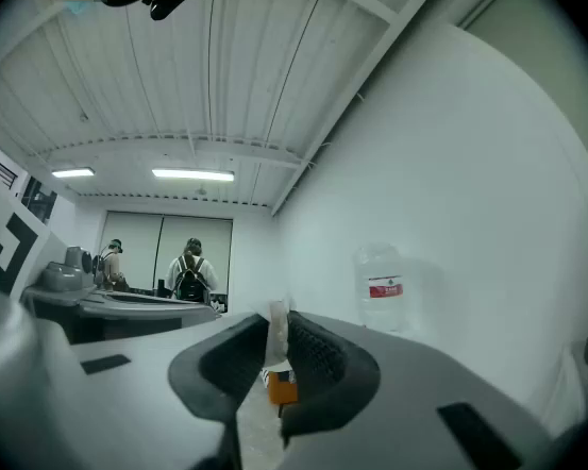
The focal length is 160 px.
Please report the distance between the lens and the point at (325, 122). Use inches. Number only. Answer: 57.9
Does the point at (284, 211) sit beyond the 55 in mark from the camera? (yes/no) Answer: yes
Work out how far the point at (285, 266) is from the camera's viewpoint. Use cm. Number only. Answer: 304.6
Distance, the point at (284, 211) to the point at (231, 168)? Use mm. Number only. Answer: 1430
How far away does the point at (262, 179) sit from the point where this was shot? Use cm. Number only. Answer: 273.4
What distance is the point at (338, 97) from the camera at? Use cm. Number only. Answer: 128.2
